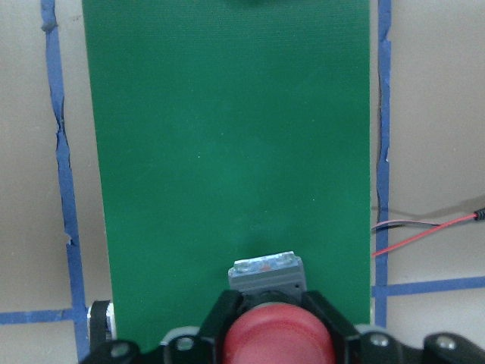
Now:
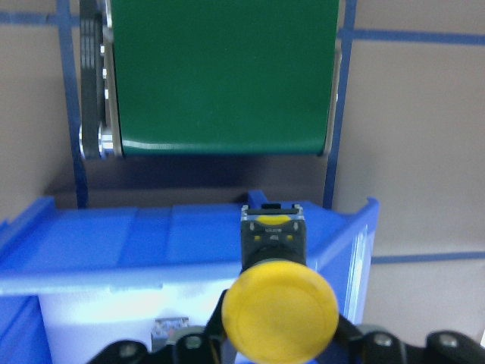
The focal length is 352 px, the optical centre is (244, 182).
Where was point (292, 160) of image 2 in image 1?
out of view
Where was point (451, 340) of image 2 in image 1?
on the gripper
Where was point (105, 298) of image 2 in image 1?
out of view
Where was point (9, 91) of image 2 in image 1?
out of view
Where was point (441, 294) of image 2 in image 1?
out of view
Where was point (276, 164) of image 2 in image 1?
out of view
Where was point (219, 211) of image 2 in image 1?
out of view
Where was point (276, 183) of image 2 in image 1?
out of view
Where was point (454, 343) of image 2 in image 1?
on the gripper
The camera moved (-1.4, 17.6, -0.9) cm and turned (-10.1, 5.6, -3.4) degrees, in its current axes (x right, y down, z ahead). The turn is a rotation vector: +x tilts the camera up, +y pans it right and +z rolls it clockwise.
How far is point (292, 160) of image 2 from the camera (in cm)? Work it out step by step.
Same point in image 1: out of view, so can't triangulate
Estimated depth ≈ 34.3 cm
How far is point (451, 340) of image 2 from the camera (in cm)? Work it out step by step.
Same point in image 1: it moves with the camera, so can't triangulate
Estimated depth ≈ 10.6 cm
